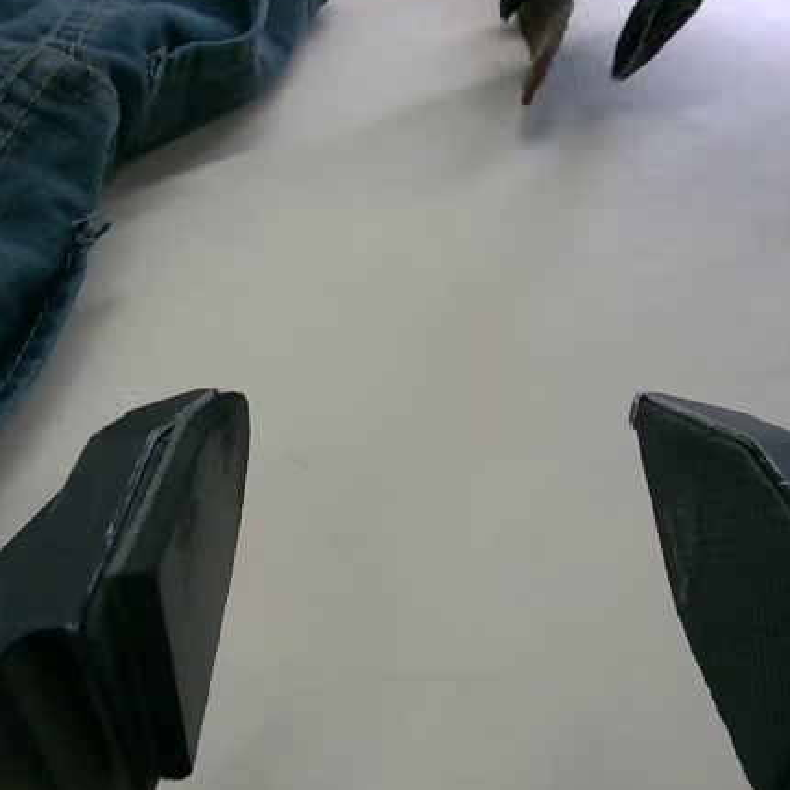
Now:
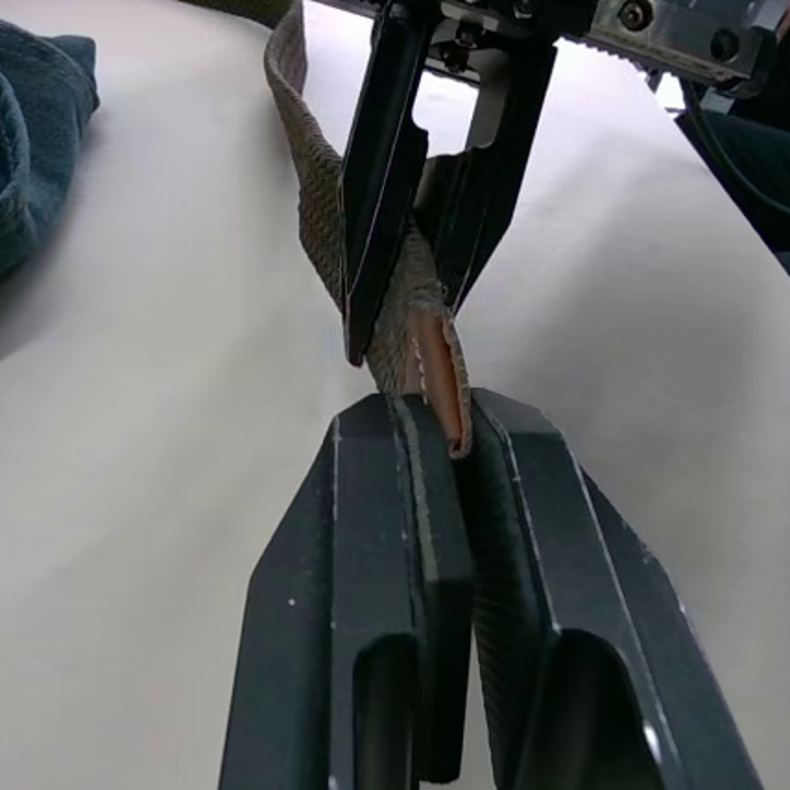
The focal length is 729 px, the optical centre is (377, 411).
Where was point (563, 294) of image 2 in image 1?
[686, 193]
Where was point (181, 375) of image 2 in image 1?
[344, 189]
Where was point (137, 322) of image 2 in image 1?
[321, 151]
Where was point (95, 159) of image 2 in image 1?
[319, 42]
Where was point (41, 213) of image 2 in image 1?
[267, 65]
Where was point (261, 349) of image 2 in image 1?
[408, 184]
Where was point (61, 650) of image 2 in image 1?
[221, 324]
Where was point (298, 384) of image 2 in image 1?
[429, 211]
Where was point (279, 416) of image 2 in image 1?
[409, 228]
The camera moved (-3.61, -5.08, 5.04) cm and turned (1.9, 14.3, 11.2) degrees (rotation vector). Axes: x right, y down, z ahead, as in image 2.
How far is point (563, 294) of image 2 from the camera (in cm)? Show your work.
In image 1: (686, 193)
Lens distortion: small
With the camera's turn undone = (686, 193) rotated by (-1.9, -14.3, -11.2) degrees = (446, 197)
Shift in x = 446 - 563 = -117 px
Pixels from centre = 446 - 377 = 69 px
Depth = (focal length * move right - pixels from centre * move ahead) / shift = (729 * (-3.61) - 69 * 5.04) / (-117) = (-2631.69 - 347.76) / (-117) = -2979.45 / (-117) = 25.5 cm
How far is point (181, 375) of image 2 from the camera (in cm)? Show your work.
In image 1: (344, 189)
Lens distortion: small
With the camera's turn undone = (344, 189) rotated by (-1.9, -14.3, -11.2) degrees = (115, 234)
Shift in y = 234 - 375 = -141 px
Pixels from centre = 234 - 411 = -177 px
Depth = (focal length * move down - pixels from centre * move ahead) / shift = (729 * (-5.08) - (-177) * 5.04) / (-141) = (-3703.32 - (-892.08)) / (-141) = -2811.24 / (-141) = 19.9 cm
